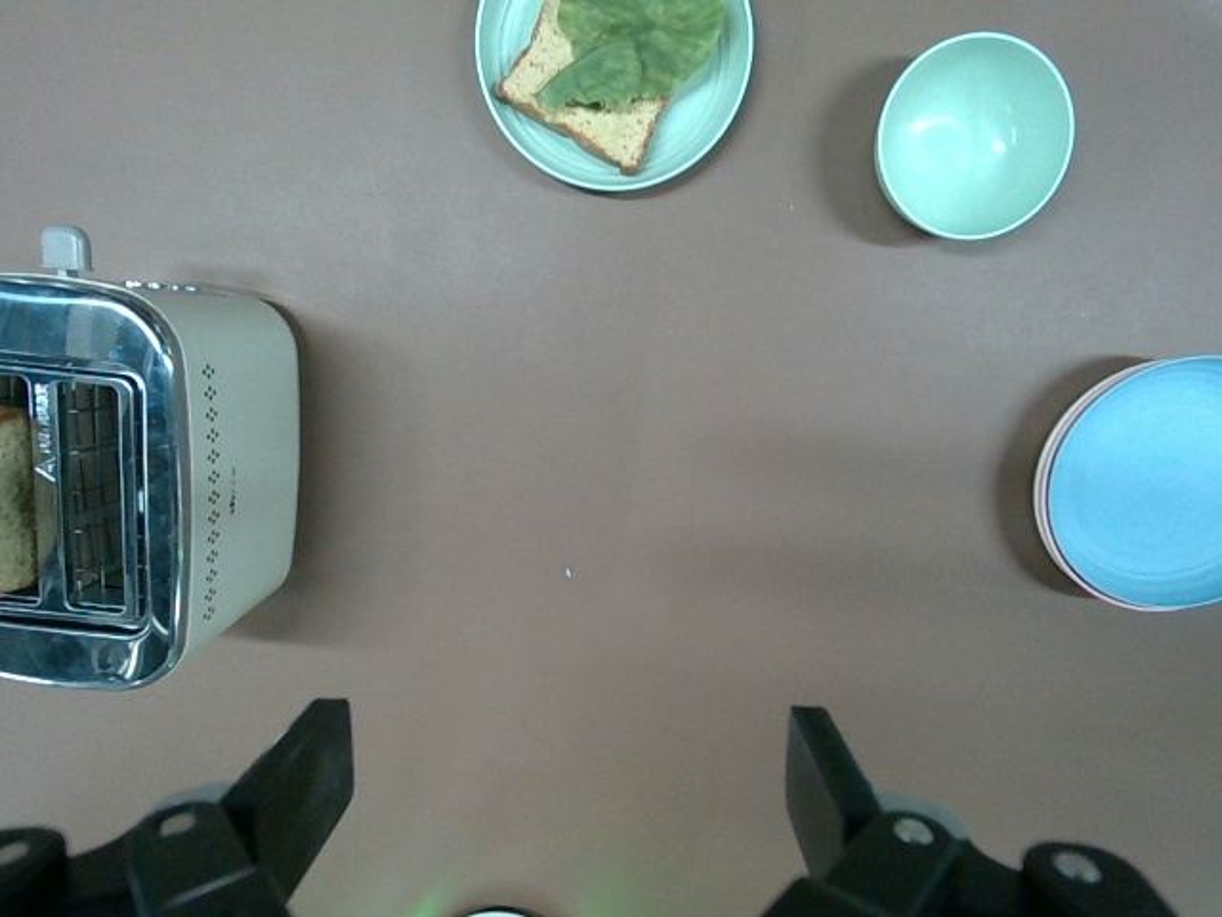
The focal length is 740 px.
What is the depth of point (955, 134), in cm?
53.8
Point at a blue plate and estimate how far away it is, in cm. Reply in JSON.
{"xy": [1135, 472], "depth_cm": 57.7}
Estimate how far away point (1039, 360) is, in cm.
58.0
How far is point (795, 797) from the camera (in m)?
0.144
